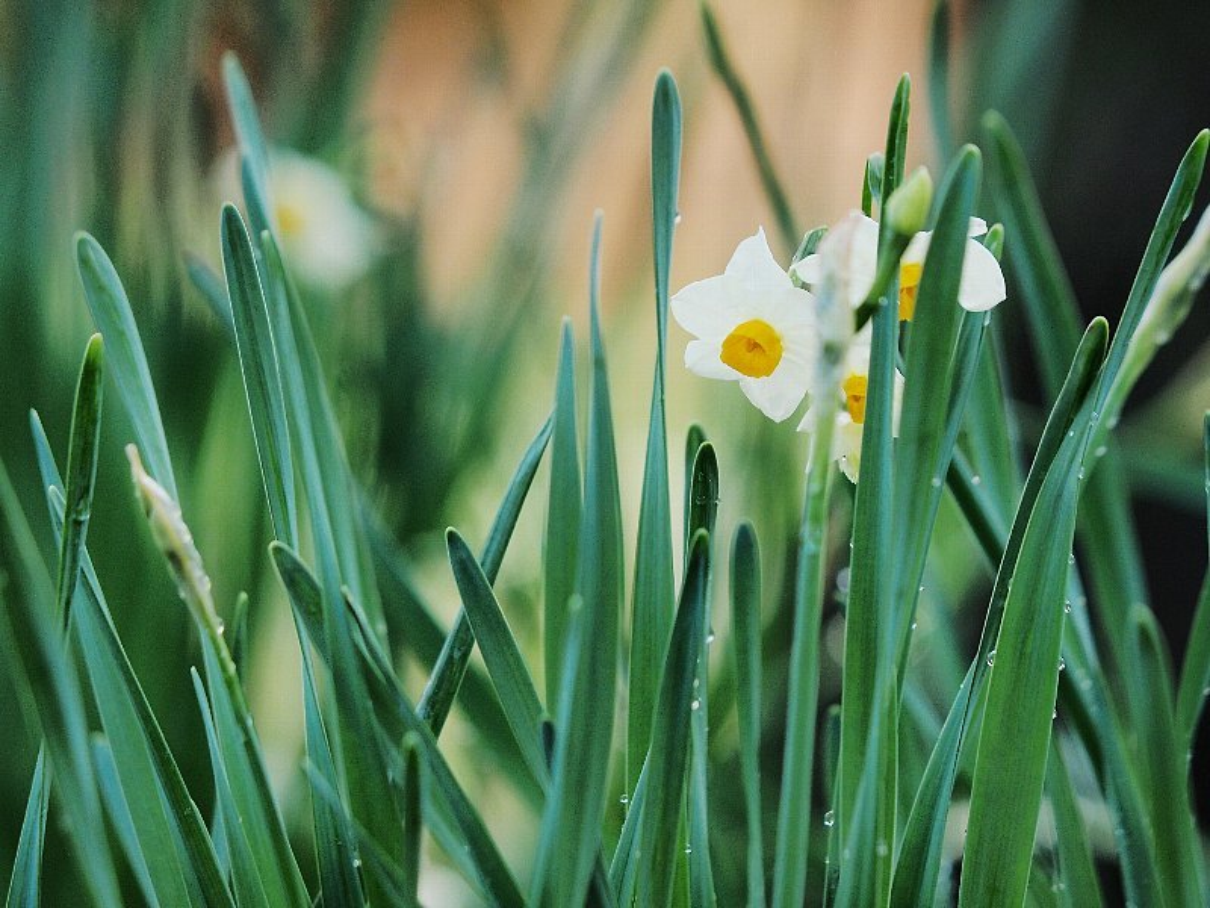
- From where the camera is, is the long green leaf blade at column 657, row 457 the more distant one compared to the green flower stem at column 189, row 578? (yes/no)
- yes
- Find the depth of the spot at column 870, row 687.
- 347 mm
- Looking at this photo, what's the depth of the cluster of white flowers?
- 362 mm
